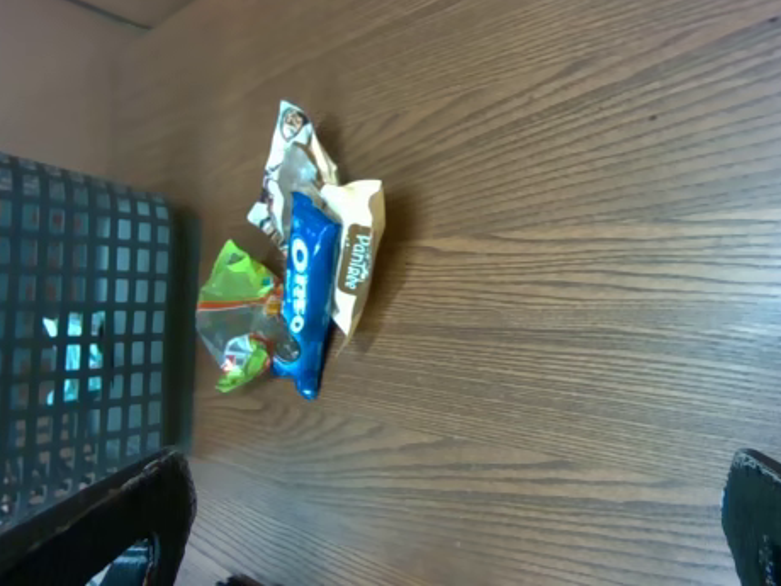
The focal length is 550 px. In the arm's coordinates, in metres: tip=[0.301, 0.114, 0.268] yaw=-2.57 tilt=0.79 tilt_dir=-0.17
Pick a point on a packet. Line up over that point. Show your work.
Packet: pixel (314, 230)
Where the gripper would land: (742, 367)
Error right in the image ~ -0.314 m
Error up in the image ~ 0.100 m
Image right, in the arm's axes = (cos(yaw), sin(yaw)) = (cos(-2.57), sin(-2.57)) = (-0.841, -0.541)
Image up, in the arm's axes = (-sin(yaw), cos(yaw)) = (0.541, -0.841)
Move = error right * image right + error up * image up = -0.314 * (-0.841, -0.541) + 0.100 * (0.541, -0.841) = (0.318, 0.086) m
Target = tip + move = (0.301, 0.114) + (0.318, 0.086) = (0.619, 0.200) m
Length of the move = sqrt(0.318**2 + 0.086**2) = 0.329 m
Lined up before moving (within 0.02 m)? 0.329 >= 0.02, so no
